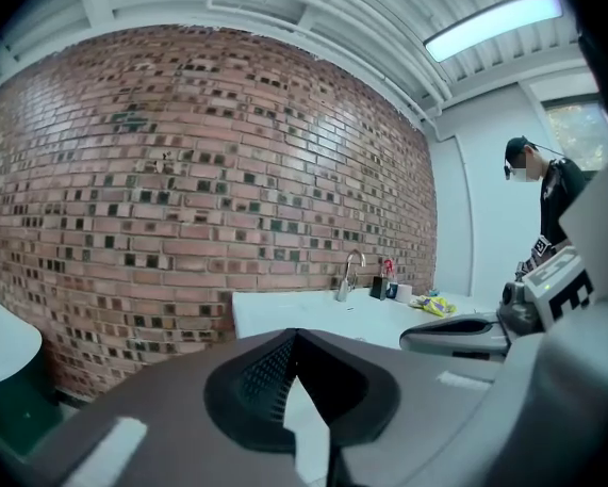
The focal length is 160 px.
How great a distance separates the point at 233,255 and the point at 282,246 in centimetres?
20.8

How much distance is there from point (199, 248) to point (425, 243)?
171.3cm

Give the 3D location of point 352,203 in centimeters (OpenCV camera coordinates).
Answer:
(27.5, -22.8, 87.5)

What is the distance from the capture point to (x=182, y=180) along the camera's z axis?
49.9 cm

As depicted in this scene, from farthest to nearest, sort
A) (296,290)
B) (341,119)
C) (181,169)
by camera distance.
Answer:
1. (341,119)
2. (296,290)
3. (181,169)

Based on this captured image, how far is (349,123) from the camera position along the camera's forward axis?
0.90 metres

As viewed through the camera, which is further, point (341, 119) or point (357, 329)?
point (341, 119)

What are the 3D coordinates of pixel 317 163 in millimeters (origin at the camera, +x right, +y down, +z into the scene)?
(73, -408, 774)

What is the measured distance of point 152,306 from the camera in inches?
17.26

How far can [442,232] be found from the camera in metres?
1.43

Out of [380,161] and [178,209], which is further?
[380,161]

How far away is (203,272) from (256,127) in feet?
2.20

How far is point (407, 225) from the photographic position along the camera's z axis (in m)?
1.15

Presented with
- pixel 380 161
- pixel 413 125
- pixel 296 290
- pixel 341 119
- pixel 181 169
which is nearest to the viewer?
pixel 181 169

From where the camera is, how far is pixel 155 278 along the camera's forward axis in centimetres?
45.2

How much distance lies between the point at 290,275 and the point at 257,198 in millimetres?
360

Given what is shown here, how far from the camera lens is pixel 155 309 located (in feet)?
1.46

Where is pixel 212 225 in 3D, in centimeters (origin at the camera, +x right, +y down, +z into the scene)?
(-34.7, -7.1, 55.5)

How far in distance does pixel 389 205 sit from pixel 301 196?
676 mm

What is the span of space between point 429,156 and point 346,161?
1520 mm

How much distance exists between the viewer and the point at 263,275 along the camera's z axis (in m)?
0.65

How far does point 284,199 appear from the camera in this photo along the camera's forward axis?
69.1 centimetres

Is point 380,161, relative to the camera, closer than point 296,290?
No
